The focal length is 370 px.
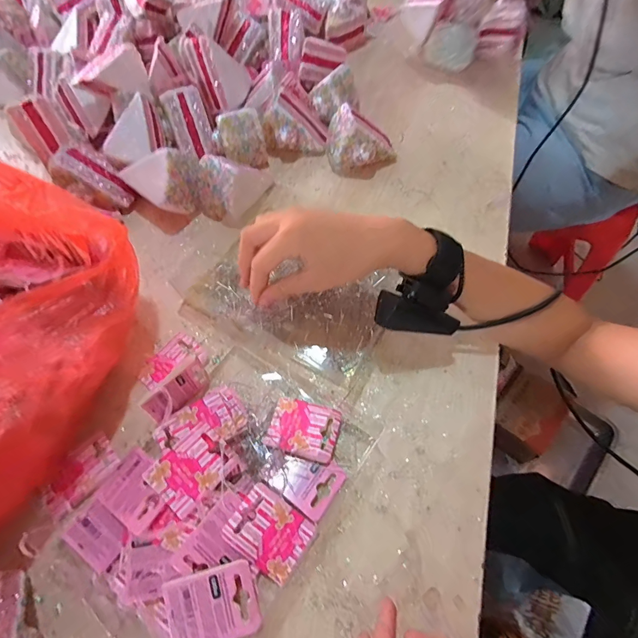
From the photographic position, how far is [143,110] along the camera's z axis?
45.1cm

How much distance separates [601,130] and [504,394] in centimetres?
59.3

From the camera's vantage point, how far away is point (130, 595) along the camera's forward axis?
0.256 metres

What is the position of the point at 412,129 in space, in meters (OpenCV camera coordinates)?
(0.132, -0.268, 0.528)

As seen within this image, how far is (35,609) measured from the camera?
265 mm

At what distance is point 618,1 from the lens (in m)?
0.518

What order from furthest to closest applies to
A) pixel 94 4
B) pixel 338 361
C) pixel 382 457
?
pixel 94 4 → pixel 338 361 → pixel 382 457

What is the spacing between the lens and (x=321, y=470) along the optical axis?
0.302 meters

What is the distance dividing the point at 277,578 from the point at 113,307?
25.5 centimetres

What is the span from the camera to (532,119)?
68.8cm

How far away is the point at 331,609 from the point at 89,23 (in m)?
0.819

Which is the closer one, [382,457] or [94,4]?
[382,457]

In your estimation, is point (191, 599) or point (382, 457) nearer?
point (191, 599)

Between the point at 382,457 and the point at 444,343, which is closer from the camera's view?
the point at 382,457

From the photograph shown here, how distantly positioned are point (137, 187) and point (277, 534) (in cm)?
39.1

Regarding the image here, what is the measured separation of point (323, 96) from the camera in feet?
1.660

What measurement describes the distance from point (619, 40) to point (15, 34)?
3.141 feet

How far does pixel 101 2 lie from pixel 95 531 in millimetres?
743

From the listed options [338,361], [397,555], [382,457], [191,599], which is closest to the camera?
[191,599]

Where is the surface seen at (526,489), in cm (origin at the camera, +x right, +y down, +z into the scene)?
(22.8, 18.8, 40.9)

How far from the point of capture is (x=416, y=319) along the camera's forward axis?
1.021ft

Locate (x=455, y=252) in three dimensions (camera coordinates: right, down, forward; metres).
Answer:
(0.118, -0.057, 0.321)

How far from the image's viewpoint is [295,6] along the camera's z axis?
63.2cm
